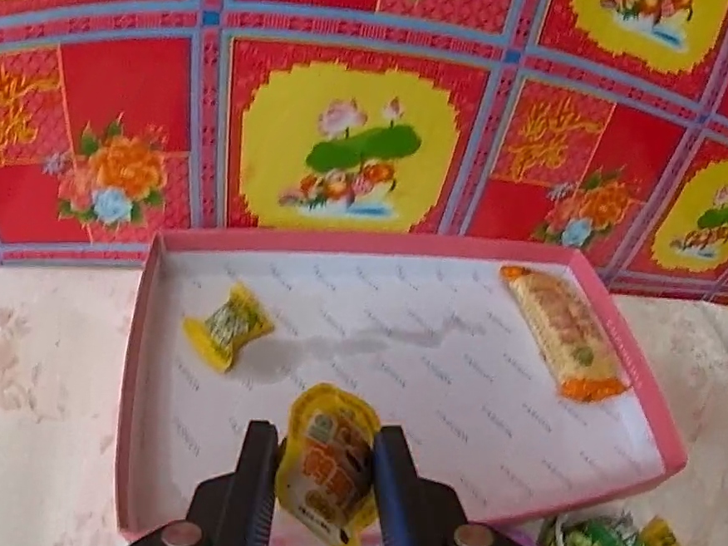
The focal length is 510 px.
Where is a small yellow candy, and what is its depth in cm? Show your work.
Pixel: (228, 325)
Edges: (196, 353), (261, 306)
Span in the image = √((261 − 196)² + (353 − 306)²) = 80 px
Actual span ≈ 4.3 cm
Depth = focal length × actual span / span in the image = 510 × 4.3 / 80 = 27.4 cm
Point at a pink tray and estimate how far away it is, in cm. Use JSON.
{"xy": [650, 396], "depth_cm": 25.1}
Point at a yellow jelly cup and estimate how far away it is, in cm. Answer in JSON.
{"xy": [327, 467], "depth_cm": 10.8}
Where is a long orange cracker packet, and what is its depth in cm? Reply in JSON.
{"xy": [563, 333], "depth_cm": 28.0}
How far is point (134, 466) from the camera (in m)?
0.207
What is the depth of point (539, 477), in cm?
23.8
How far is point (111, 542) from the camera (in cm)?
19.1
